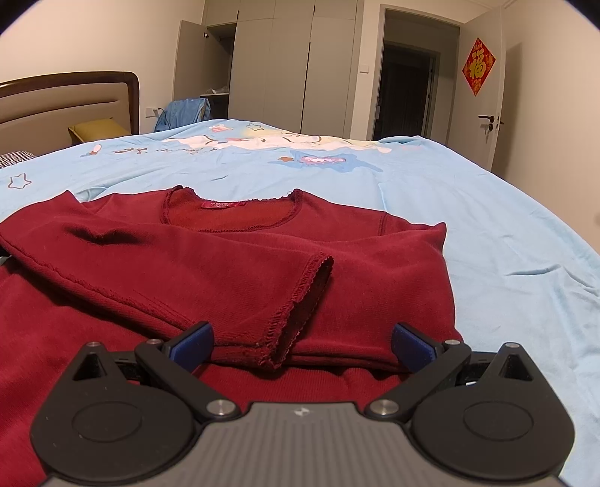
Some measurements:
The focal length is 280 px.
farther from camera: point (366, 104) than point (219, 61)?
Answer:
no
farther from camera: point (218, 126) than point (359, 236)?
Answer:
yes
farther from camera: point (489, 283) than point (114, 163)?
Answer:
no
